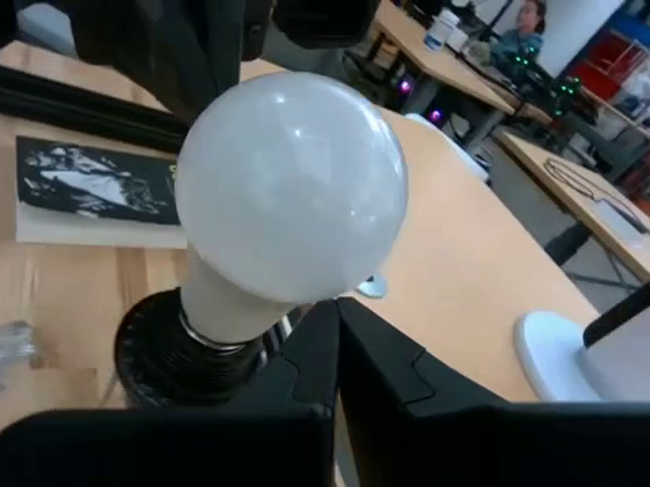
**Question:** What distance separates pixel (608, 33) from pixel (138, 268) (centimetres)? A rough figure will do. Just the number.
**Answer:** 553

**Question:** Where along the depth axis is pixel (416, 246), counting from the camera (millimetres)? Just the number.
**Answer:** 735

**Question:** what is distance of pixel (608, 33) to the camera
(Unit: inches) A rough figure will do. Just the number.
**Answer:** 178

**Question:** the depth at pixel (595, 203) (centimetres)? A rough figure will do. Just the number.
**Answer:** 141

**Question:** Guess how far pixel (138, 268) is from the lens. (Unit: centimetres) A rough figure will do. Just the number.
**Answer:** 41

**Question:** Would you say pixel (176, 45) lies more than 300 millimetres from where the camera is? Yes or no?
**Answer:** no

